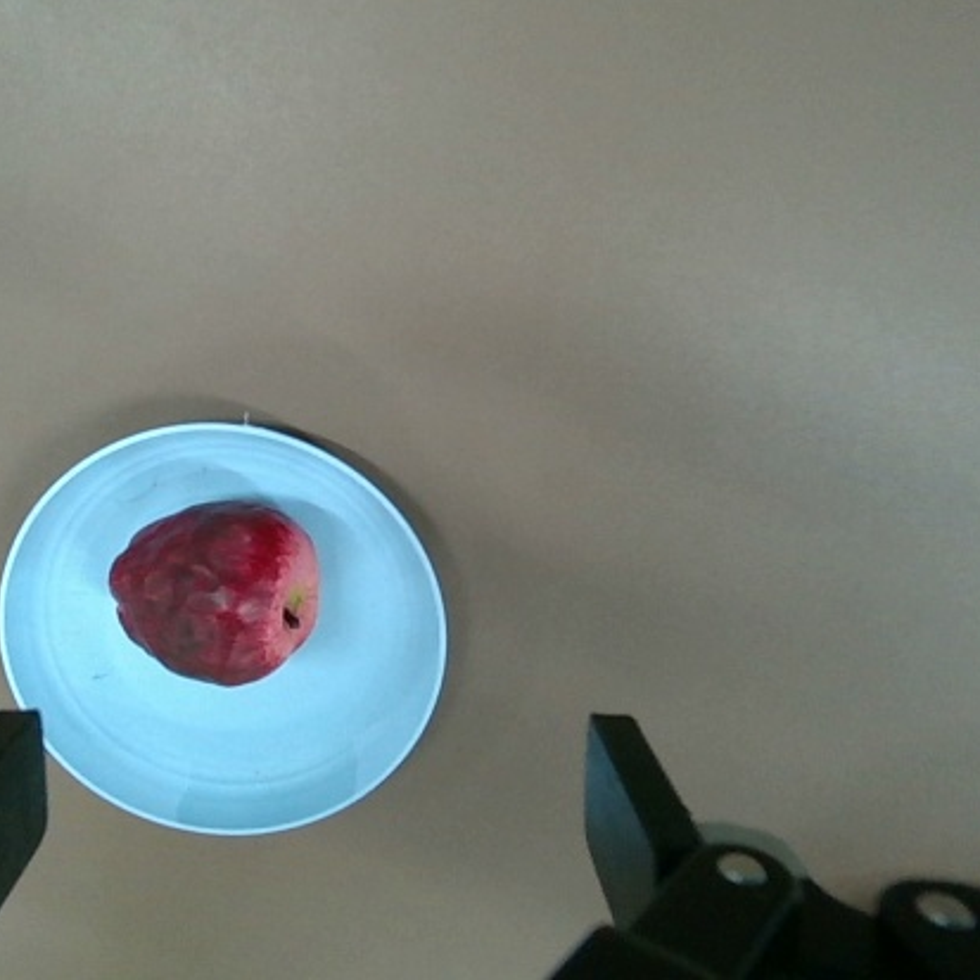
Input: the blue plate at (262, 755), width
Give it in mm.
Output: Roughly 199 mm
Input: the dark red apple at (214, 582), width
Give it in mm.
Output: Roughly 81 mm
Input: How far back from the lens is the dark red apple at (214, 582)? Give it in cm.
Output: Roughly 35.4 cm
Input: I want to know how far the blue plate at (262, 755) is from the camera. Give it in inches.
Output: Roughly 17.3 in
